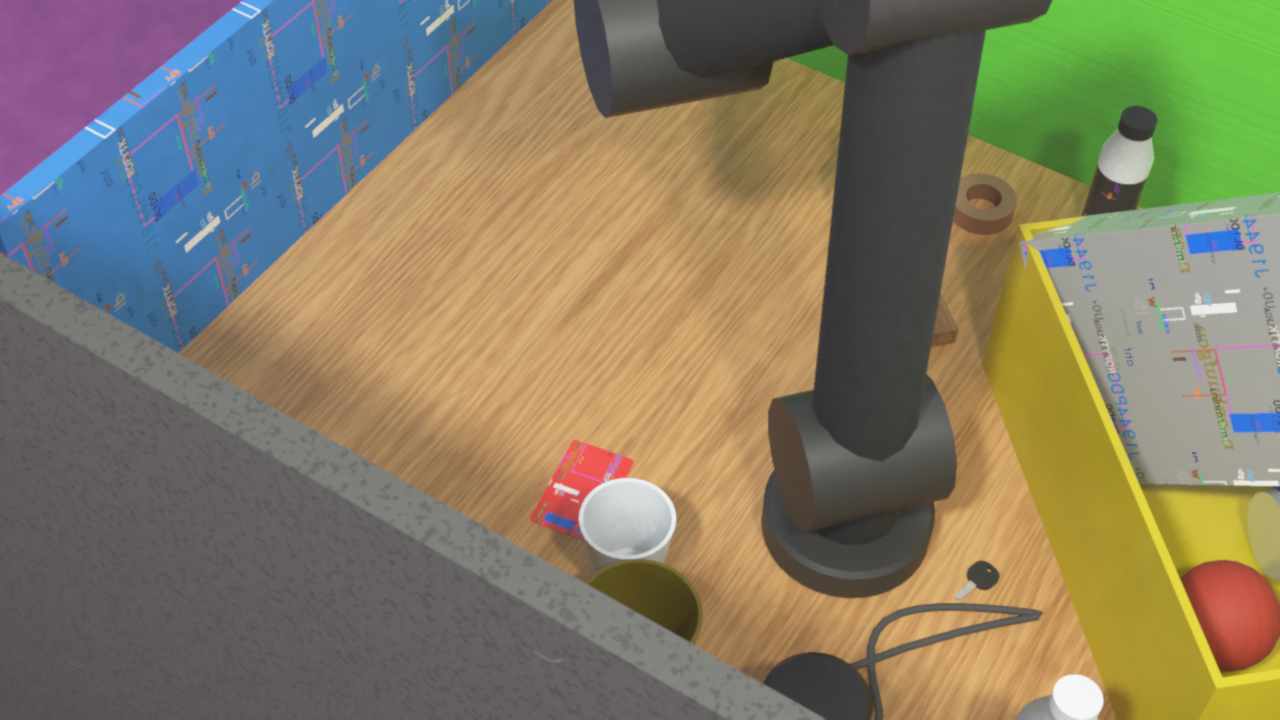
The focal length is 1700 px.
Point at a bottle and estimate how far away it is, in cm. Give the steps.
Pixel: (1123, 164)
Edge pixels: (1099, 156), (1149, 172)
Size in the image = sqrt((1149 - 1099)^2 + (172 - 156)^2) = 52 px
Real size ≈ 4.4 cm
Depth = focal length * real size / size in the image = 1700 * 4.4 / 52 = 143.8 cm
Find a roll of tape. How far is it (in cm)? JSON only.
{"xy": [987, 192], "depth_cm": 155.0}
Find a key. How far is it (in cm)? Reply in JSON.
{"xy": [979, 578], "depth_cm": 129.9}
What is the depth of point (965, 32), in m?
0.936
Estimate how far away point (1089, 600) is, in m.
1.254
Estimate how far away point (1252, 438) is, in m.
1.217
